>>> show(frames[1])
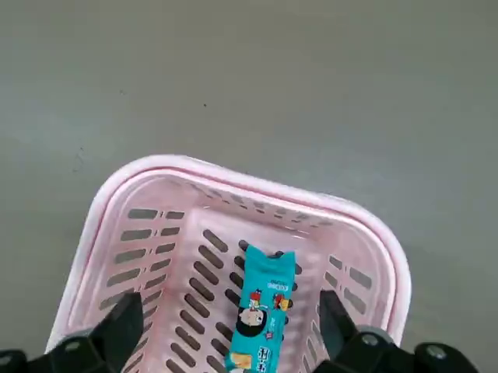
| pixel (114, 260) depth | 20.9 centimeters |
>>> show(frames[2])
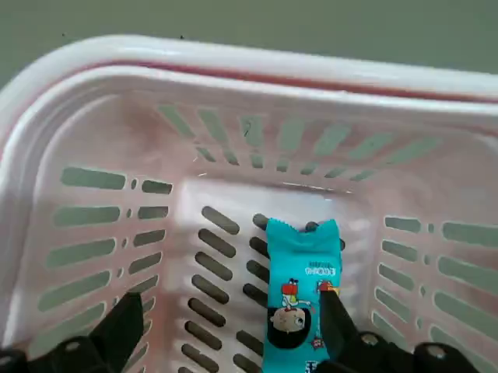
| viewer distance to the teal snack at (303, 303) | 19.5 centimeters |
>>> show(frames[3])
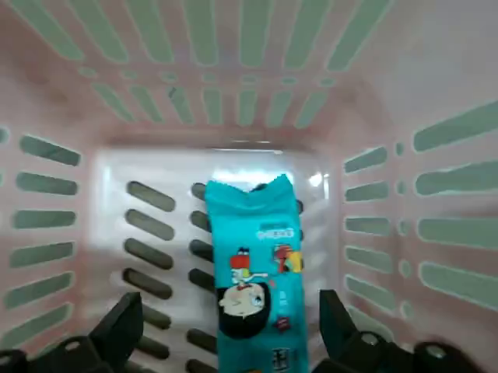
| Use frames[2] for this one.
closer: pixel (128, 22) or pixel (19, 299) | pixel (19, 299) |
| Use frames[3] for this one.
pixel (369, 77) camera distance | 11.7 centimeters |
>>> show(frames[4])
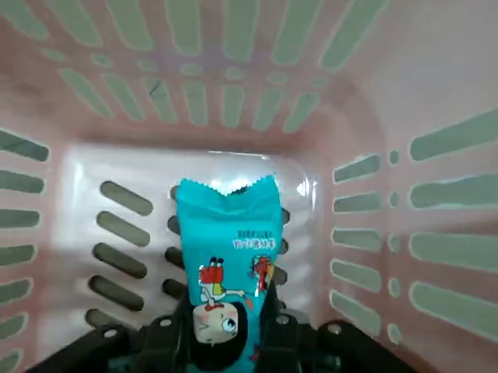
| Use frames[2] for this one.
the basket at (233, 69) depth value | 8.8 centimeters |
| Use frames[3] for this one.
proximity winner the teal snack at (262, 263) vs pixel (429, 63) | pixel (429, 63) |
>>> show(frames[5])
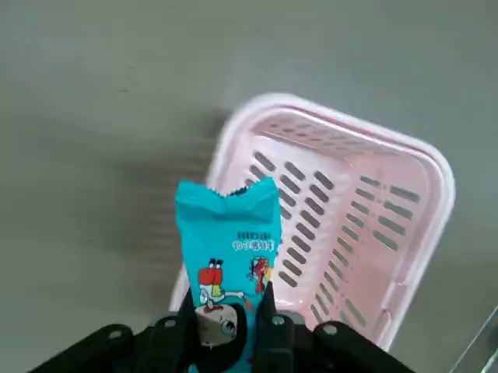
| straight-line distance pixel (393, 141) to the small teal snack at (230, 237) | 17.0 centimeters |
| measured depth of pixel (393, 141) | 23.6 centimeters |
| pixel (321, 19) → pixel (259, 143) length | 16.4 centimeters |
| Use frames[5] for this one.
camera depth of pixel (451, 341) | 45.9 centimeters |
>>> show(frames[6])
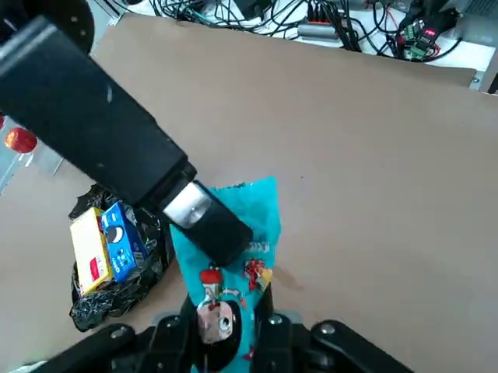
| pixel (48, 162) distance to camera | 93.7 centimeters |
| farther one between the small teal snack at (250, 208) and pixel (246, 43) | pixel (246, 43) |
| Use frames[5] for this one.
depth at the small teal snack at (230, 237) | 13.2 centimeters |
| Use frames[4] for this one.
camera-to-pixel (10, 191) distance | 13.3 centimeters |
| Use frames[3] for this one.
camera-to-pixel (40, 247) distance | 14.2 centimeters |
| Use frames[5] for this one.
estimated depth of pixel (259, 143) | 37.6 centimeters |
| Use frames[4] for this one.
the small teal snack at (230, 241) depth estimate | 13.3 centimeters |
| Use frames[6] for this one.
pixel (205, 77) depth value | 80.3 centimeters |
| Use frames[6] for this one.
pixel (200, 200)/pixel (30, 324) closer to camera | pixel (200, 200) |
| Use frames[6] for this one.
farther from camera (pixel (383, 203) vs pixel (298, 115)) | pixel (298, 115) |
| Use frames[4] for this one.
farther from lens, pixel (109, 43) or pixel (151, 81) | pixel (151, 81) |
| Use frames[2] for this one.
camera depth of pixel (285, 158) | 17.2 centimeters |
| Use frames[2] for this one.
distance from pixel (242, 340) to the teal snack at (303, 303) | 6.9 centimeters |
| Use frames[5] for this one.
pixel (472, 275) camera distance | 44.0 centimeters |
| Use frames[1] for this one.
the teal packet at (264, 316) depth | 28.4 centimeters |
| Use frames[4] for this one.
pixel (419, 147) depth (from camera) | 10.4 centimeters |
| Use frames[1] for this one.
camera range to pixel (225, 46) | 35.1 centimeters |
